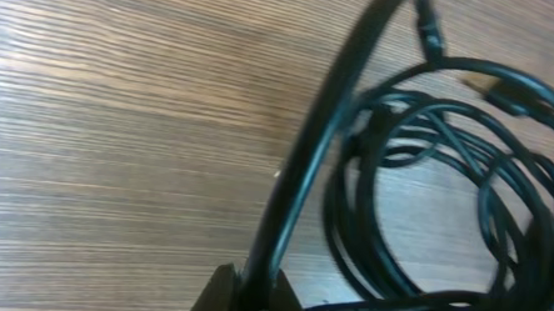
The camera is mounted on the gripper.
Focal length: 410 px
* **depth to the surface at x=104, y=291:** 23 cm
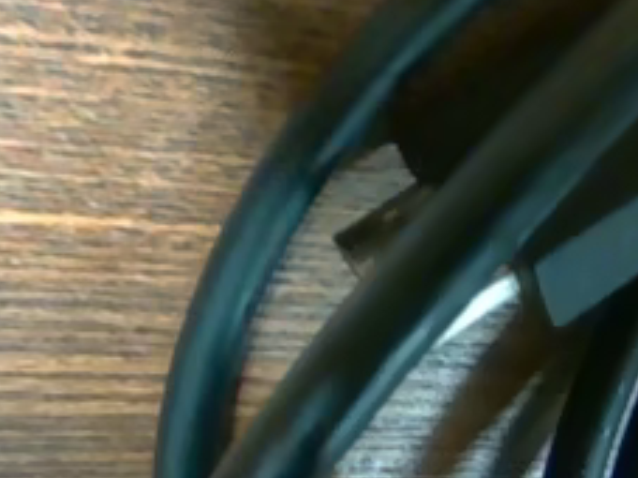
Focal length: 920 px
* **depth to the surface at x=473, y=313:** 9 cm
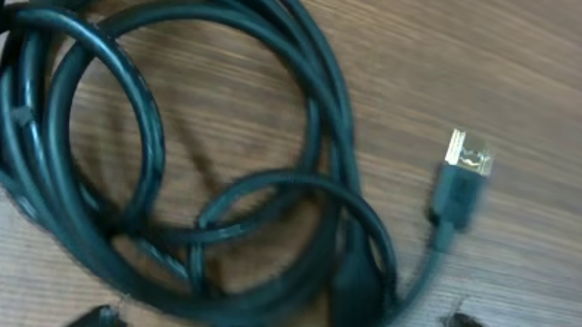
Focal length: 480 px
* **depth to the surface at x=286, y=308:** 15 cm
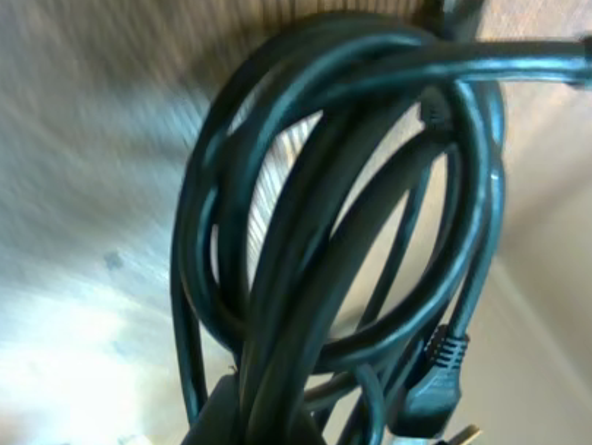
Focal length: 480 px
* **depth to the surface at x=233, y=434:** 7 cm
